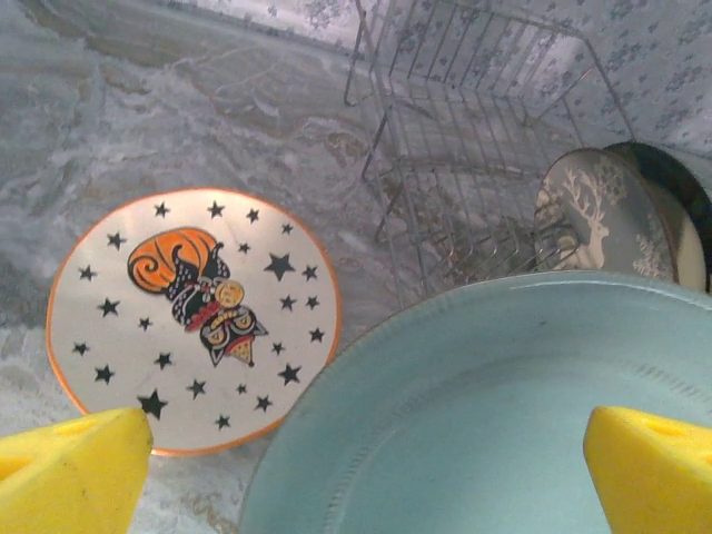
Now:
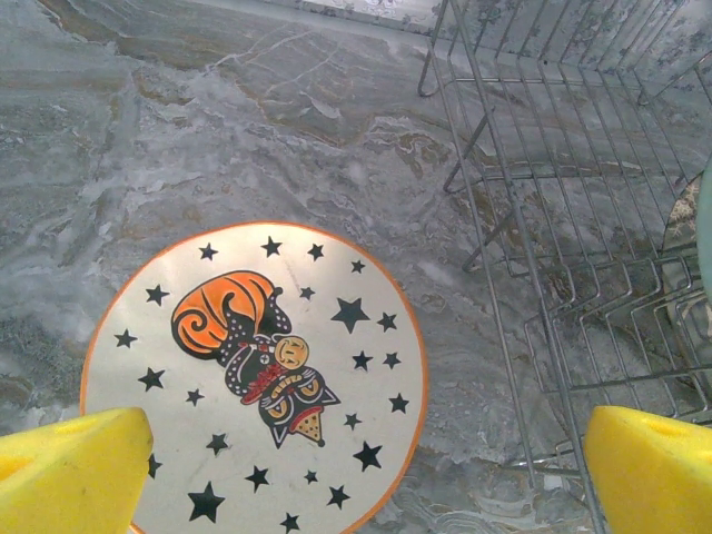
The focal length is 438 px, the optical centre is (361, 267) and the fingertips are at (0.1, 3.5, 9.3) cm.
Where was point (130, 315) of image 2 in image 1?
[92, 255]
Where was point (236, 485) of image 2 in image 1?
[178, 392]
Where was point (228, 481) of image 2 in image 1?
[171, 389]
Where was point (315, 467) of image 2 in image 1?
[245, 382]
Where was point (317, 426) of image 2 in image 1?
[248, 351]
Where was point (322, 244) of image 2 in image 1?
[258, 209]
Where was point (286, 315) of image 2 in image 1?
[226, 264]
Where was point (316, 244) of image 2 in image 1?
[253, 209]
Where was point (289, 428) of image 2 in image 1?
[225, 352]
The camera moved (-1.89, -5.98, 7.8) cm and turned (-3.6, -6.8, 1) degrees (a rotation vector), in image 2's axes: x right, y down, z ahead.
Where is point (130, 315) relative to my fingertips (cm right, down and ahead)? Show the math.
In image 1: (92, 255)
Lens distortion: small
With the camera's turn undone = (92, 255) rotated by (3.6, 6.8, -1) degrees = (158, 233)
Parallax in y = 233 - 315 = -82 px
Pixels from centre = 233 - 267 = -34 px
Depth = (focal length * move down - pixels from centre * move ahead) / parallax = (438 * (-5.98) - (-34) * 7.8) / (-82) = (-2619.24 - (-265.2)) / (-82) = -2354.04 / (-82) = 28.7 cm
Right of the camera = (x - centre x) * depth / focal length = (130 - 361) * 28.7 / 438 = -15.1 cm
Down from the camera = (y - centre y) * depth / focal length = (315 - 267) * 28.7 / 438 = 3.1 cm
From the fingertips = (right, down, depth) - fingertips = (-15.1, 3.1, 28.7) - (0.1, 3.5, 9.3) = (-15.2, -0.4, 19.4) cm
Would closing now pinch that exact spot? no
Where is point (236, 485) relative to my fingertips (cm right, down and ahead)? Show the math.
In image 1: (178, 392)
Lens distortion: small
With the camera's turn undone = (178, 392) rotated by (3.6, 6.8, -1) degrees = (241, 361)
Parallax in y = 361 - 485 = -124 px
Pixels from centre = 361 - 267 = 94 px
Depth = (focal length * move down - pixels from centre * move ahead) / parallax = (438 * (-5.98) - 94 * 7.8) / (-124) = (-2619.24 - 733.2) / (-124) = -3352.44 / (-124) = 27.0 cm
Right of the camera ≈ -7.8 cm
Down from the camera ≈ 13.6 cm
From the fingertips = (right, down, depth) - fingertips = (-7.8, 13.6, 27.0) - (0.1, 3.5, 9.3) = (-7.9, 10.1, 17.7) cm
Would closing now pinch that exact spot? no
